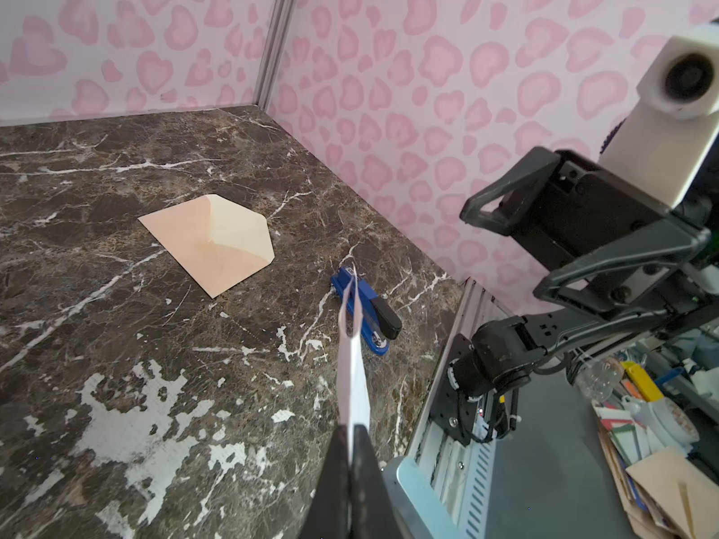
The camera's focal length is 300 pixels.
Need depth of pixel x=522, y=197 from the camera. In mm, please. -> approx. 230 mm
Can you tell me which is farther away, pixel x=650, y=365 or pixel x=503, y=513? -> pixel x=650, y=365
Give the depth of pixel x=360, y=76 relative to the camera. In mm, please. -> approx. 714 mm
Checking: how far is pixel x=415, y=326 from my camera right now? In mm, please. -> approx. 575 mm
How far is pixel x=41, y=430 from where the picture was taken? In mm, please. -> approx. 254 mm
how far away is pixel x=83, y=390 from the camera in this shot
In mm, please. -> approx. 284 mm
Length of the straight line joining pixel x=650, y=365 and pixel x=83, y=390? In mm, please. -> approx. 1364 mm
